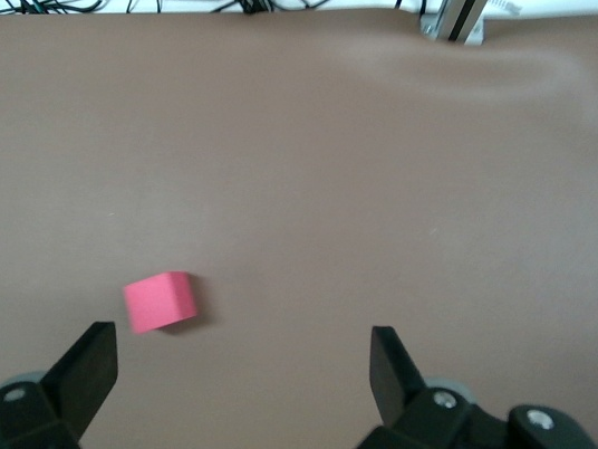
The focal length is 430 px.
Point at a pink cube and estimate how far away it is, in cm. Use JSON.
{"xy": [160, 301], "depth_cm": 51.2}
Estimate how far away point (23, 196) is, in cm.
63.6
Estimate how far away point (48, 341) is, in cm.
58.7
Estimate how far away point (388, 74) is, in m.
0.581
